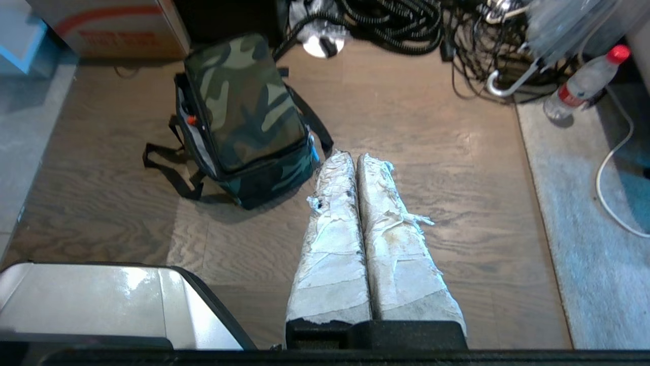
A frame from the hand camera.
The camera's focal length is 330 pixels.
Q1. Quick one: is the camouflage fabric at (254, 120) under 0.3 m wide?
A: Yes B: No
A1. A

Q2. How far off is the camouflage fabric at (254, 120) from whoever took this picture?
A: 0.637 m B: 0.339 m
A2. A

